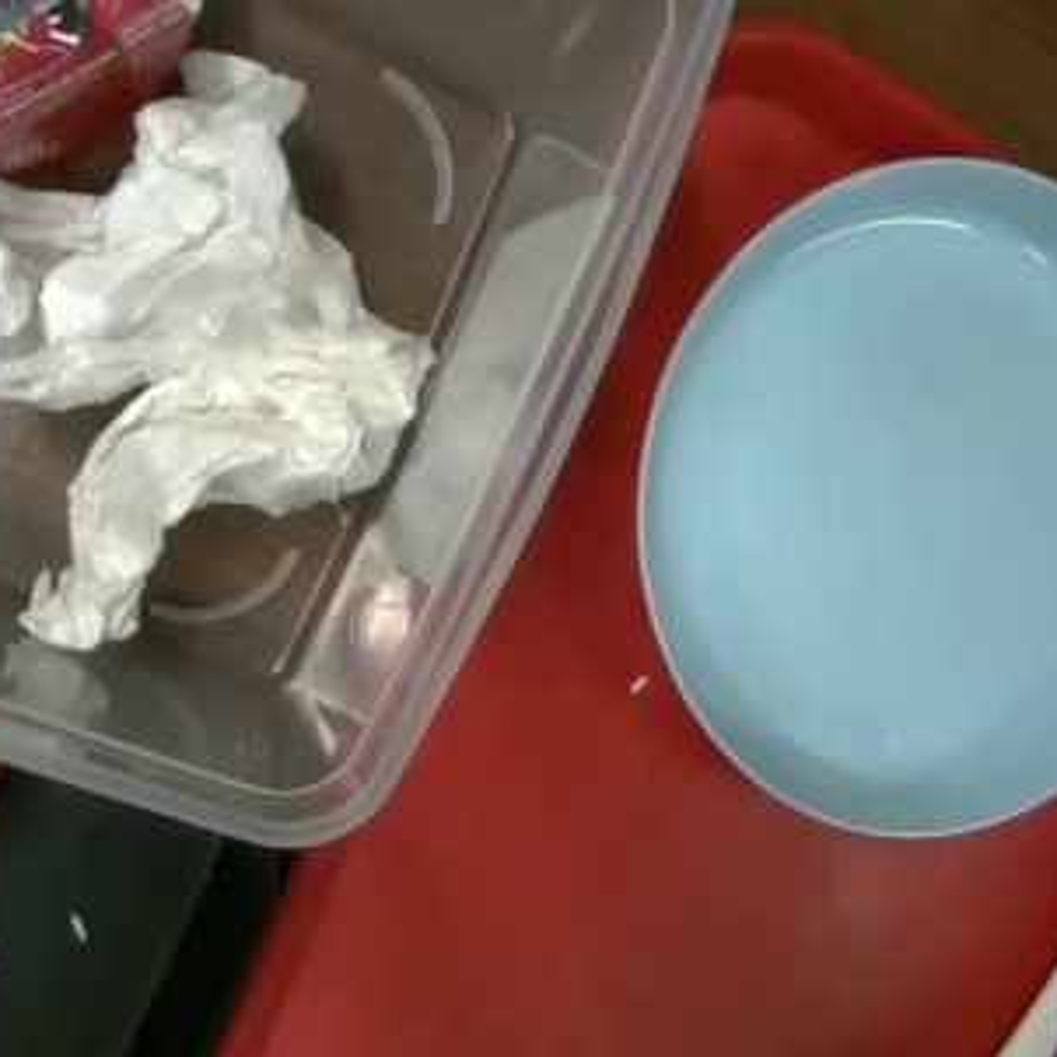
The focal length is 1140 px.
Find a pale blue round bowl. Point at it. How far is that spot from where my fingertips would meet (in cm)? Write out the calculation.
Where the fingertips would meet: at (504, 1034), depth ≈ 9.5 cm
Pale blue round bowl: at (929, 474), depth ≈ 32.9 cm
Forward = object depth − fingertip depth = 32.9 − 9.5 = 23.4 cm
Right of the fingertips ≈ 12.1 cm
Down from the fingertips ≈ -8.0 cm
Straight-line distance = √(forward² + right² + down²) = √(23.4² + 12.1² + (-8.0)²) = 27.5 cm
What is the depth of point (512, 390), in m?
0.206
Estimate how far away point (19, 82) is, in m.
0.213
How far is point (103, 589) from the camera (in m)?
0.236
